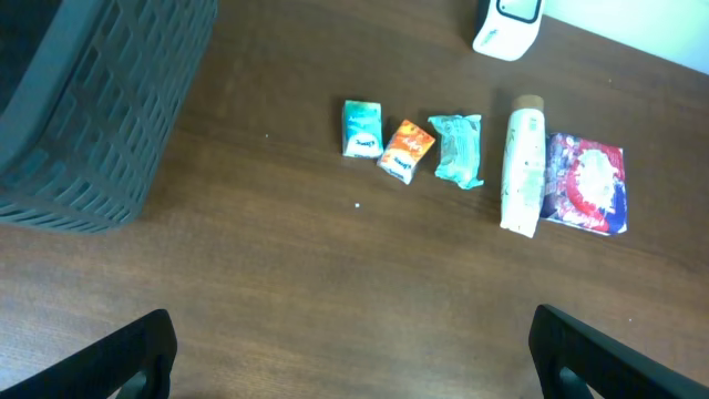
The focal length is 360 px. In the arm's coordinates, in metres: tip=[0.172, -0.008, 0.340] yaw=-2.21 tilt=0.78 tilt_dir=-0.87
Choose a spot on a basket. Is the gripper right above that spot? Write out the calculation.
Basket: pixel (100, 67)
Spot straight below the gripper: (287, 312)
Gap right in the image ≈ -0.141 m
Gap up in the image ≈ 0.153 m
Image right, in the arm's axes = (cos(yaw), sin(yaw)) = (cos(-2.21), sin(-2.21)) = (-0.597, -0.803)
Image up, in the arm's axes = (-sin(yaw), cos(yaw)) = (0.803, -0.597)
Move = gap right · image right + gap up · image up = -0.141 · (-0.597, -0.803) + 0.153 · (0.803, -0.597) = (0.207, 0.022) m
Target = tip + move = (0.172, -0.008) + (0.207, 0.022) = (0.379, 0.014) m
Length of the move = √(0.207² + 0.022²) = 0.208 m
Lined up (within 0.02 m)? 0.208 ≥ 0.02, so no
